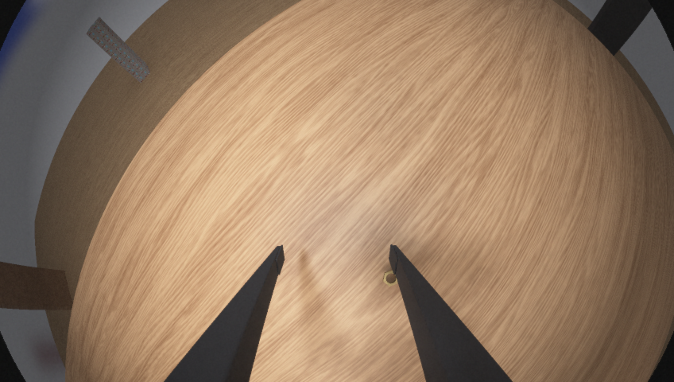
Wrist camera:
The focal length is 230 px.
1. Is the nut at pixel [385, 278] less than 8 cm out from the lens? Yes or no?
no
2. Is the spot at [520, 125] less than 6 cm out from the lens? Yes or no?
no
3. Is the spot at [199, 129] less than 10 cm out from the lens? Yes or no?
no
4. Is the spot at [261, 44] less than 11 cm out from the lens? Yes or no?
no
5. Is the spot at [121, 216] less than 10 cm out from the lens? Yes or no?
no
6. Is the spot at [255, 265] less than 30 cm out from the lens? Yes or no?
yes
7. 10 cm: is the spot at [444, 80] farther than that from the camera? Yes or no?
yes
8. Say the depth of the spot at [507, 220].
about 14.0 cm
